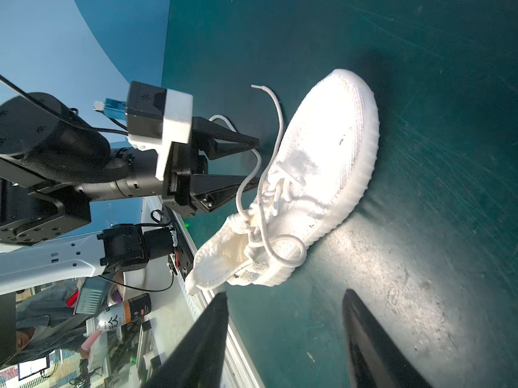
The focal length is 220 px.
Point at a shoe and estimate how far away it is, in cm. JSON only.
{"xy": [316, 175], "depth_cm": 18.9}
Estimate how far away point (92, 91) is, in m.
0.544
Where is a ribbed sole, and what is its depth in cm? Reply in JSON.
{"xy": [277, 274], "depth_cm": 23.7}
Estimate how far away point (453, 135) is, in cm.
14.8
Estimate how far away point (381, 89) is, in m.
0.179
